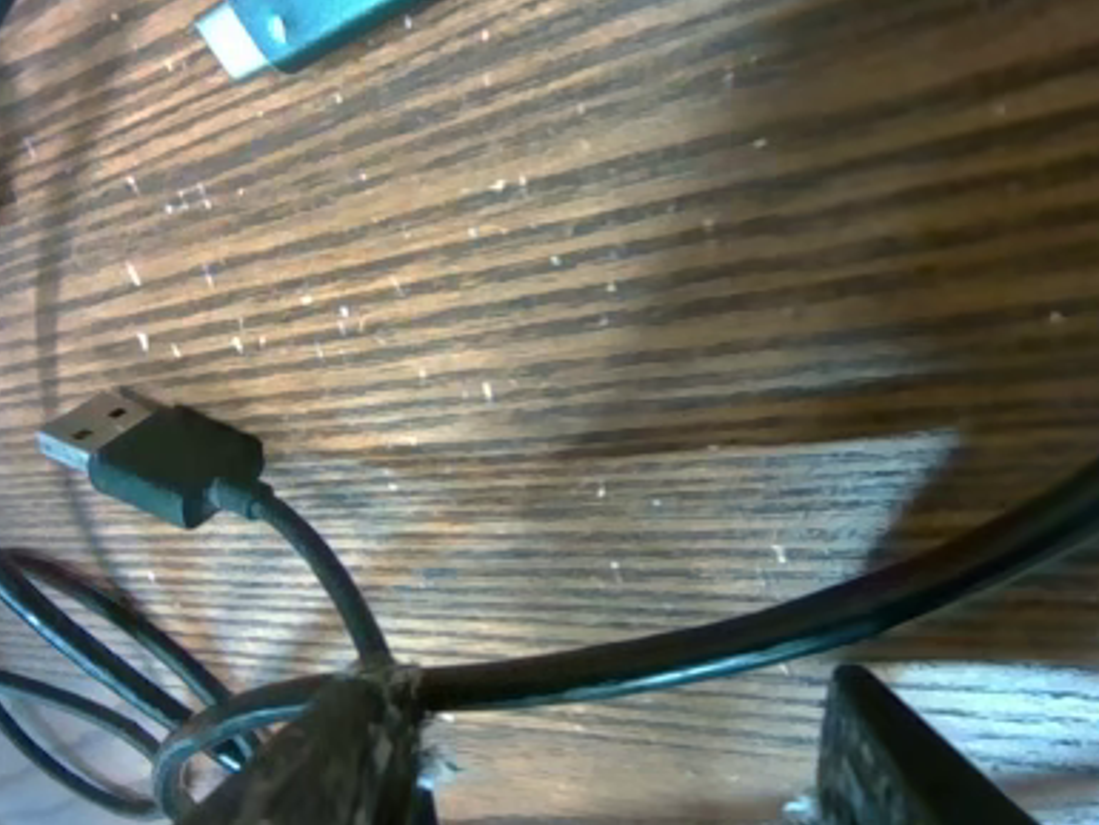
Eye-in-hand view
Does a 40 millimeters opening suffice to grasp the black USB plug at pixel (x=161, y=455) across its width? Reply YES or NO. -> YES
please estimate depth for the black USB plug at pixel (x=161, y=455) -> Estimated at 130 millimeters.
